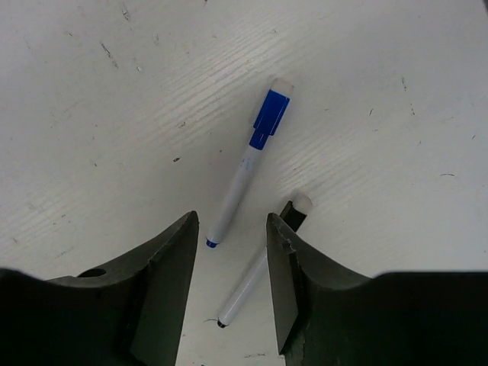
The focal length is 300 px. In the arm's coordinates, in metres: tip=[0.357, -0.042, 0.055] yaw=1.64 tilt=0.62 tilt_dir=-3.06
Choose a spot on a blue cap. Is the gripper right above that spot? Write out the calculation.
Blue cap: at (275, 104)
Going straight down, the gripper lands at: (235, 195)
Gap right in the picture ≈ 0.023 m
Gap up in the picture ≈ 0.056 m
Picture right, in the arm's axes = (cos(yaw), sin(yaw)) = (cos(1.64), sin(1.64)) = (-0.069, 0.998)
Picture up, in the arm's axes = (-sin(yaw), cos(yaw)) = (-0.998, -0.069)
Move = gap right × picture right + gap up × picture up = 0.023 × (-0.069, 0.998) + 0.056 × (-0.998, -0.069) = (-0.057, 0.019) m
Goal = tip + move = (0.357, -0.042) + (-0.057, 0.019) = (0.300, -0.023) m
Distance to move = √((-0.057)² + 0.019²) = 0.060 m
Lined up (within 0.02 m)? 0.060 ≥ 0.02, so no
